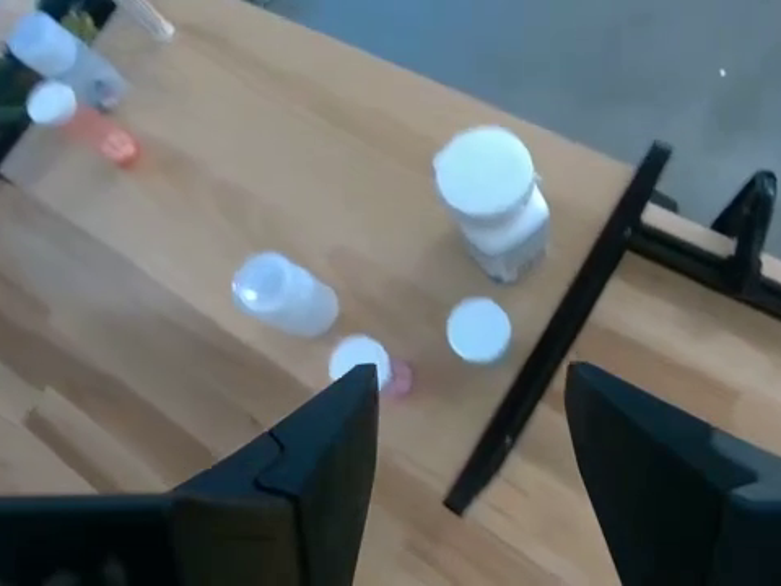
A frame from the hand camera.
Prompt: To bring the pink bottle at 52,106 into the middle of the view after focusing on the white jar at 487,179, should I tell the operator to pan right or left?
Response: left

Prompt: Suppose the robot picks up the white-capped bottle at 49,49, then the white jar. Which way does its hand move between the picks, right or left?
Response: right

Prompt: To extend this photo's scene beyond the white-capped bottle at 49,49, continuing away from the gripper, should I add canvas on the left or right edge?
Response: left

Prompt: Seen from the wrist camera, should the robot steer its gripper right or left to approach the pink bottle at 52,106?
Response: left

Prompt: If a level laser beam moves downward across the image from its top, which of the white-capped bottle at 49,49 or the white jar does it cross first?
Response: the white-capped bottle

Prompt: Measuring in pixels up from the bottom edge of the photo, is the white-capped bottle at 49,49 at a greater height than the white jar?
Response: yes

